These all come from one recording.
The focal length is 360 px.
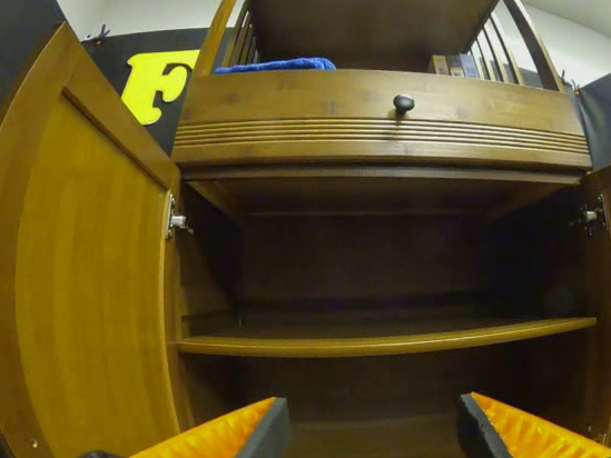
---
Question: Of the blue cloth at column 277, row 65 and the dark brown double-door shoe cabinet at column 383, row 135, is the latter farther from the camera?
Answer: nope

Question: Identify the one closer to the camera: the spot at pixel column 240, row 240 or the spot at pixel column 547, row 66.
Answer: spot at pixel column 547, row 66

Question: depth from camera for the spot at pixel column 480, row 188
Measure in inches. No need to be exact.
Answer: 17

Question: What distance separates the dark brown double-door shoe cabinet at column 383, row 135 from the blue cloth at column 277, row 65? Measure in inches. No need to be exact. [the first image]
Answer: 9

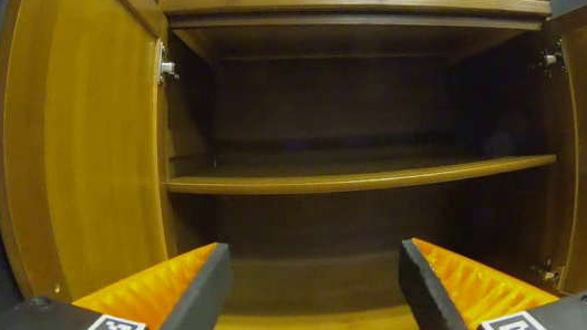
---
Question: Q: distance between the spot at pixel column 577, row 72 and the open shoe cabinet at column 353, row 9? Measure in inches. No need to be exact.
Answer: 13

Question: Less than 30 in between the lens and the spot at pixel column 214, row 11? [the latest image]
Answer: yep

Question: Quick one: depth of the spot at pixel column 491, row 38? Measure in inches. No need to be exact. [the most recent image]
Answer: 18

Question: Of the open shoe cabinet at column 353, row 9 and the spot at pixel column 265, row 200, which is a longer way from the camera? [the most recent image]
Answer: spot at pixel column 265, row 200

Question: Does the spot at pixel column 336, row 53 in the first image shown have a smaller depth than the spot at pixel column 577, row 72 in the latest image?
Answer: nope

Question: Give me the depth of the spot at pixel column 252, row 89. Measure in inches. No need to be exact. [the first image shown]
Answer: 17

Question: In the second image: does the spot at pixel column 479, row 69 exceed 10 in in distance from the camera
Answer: yep

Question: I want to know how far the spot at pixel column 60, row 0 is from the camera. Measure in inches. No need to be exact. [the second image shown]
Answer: 6

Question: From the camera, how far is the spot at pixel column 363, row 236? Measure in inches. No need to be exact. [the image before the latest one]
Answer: 29

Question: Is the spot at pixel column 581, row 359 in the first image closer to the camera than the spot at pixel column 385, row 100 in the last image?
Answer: yep

